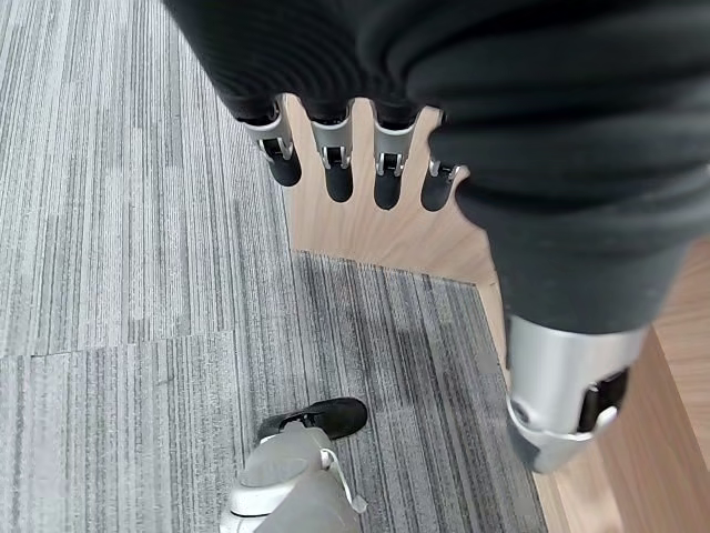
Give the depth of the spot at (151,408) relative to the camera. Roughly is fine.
55 cm
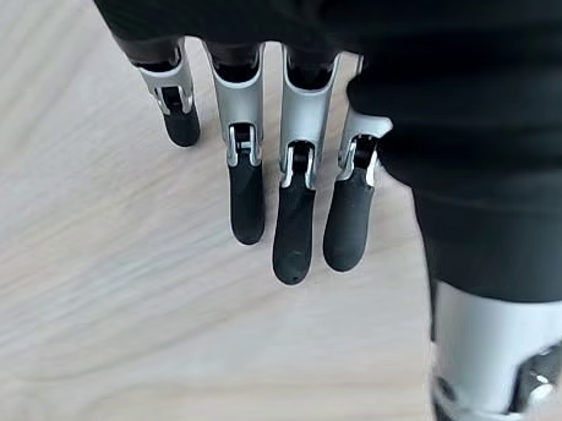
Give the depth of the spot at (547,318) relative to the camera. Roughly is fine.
6 cm
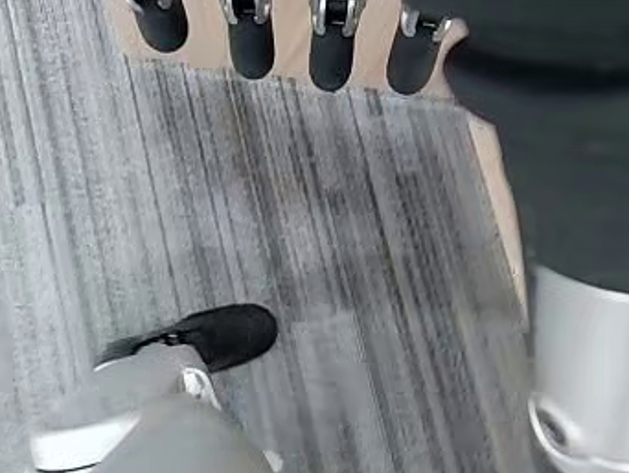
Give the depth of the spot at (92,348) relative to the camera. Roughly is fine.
58 cm
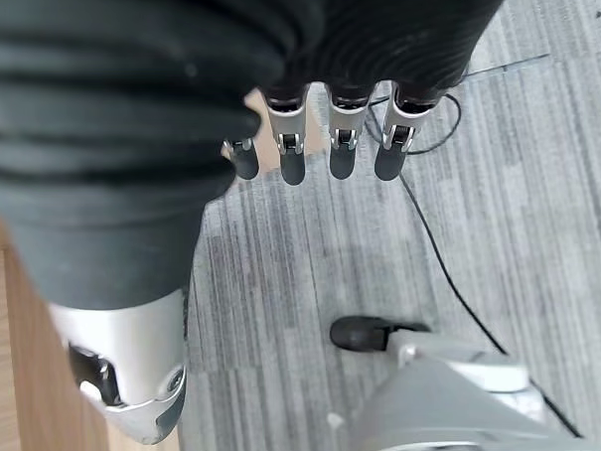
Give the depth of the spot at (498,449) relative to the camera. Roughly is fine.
15 cm
